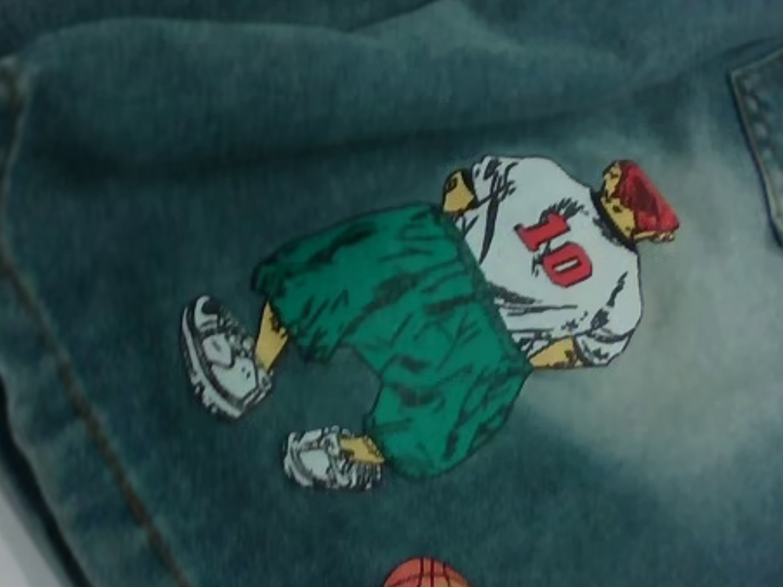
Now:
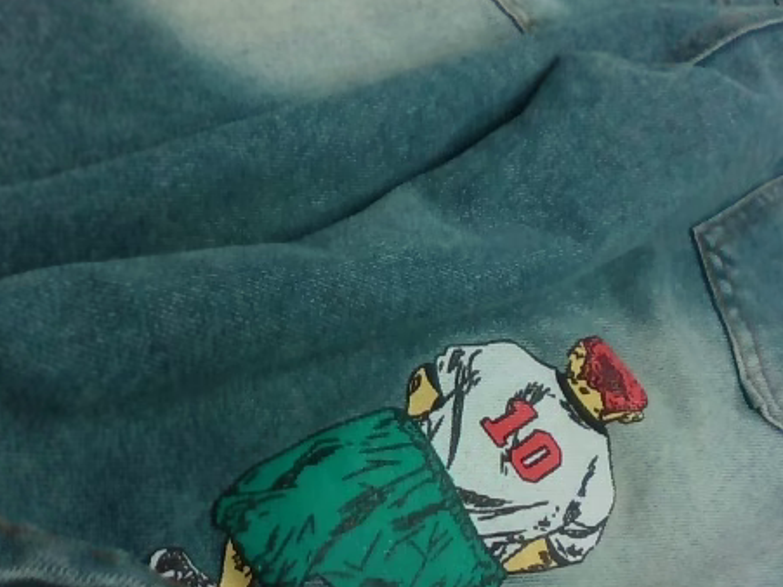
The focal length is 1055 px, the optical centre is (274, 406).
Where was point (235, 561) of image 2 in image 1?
[272, 323]
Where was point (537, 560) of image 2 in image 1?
[563, 357]
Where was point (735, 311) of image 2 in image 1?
[768, 153]
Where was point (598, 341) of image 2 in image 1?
[633, 164]
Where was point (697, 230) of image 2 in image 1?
[734, 74]
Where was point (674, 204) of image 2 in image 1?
[714, 33]
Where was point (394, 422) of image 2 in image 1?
[430, 216]
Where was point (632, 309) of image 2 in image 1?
[668, 141]
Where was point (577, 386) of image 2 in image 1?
[610, 204]
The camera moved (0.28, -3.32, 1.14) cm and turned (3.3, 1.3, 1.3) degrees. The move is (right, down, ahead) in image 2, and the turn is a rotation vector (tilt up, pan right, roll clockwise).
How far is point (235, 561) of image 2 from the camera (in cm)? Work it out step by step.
Match in image 1: (272, 323)
Lens distortion: small
Corrected for the turn = (272, 323) rotated by (-3.3, -1.3, -1.3) degrees = (247, 384)
Parallax in y = 384 − 561 = -177 px
Pixels from centre = 384 − 406 = -22 px
Depth = (focal length × move down − pixels from centre × move ahead) / parallax = (1055 × (-3.32) − (-22) × 1.14) / (-177) = (-3502.6 − (-25.08)) / (-177) = -3477.52 / (-177) = 19.6 cm
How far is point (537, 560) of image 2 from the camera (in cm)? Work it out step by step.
Match in image 1: (563, 357)
Lens distortion: small
Corrected for the turn = (563, 357) rotated by (-3.3, -1.3, -1.3) degrees = (537, 412)
Parallax in y = 412 − 560 = -148 px
Pixels from centre = 412 − 406 = 6 px
Depth = (focal length × move down − pixels from centre × move ahead) / parallax = (1055 × (-3.32) − 6 × 1.14) / (-148) = (-3502.6 − 6.84) / (-148) = -3509.44 / (-148) = 23.7 cm
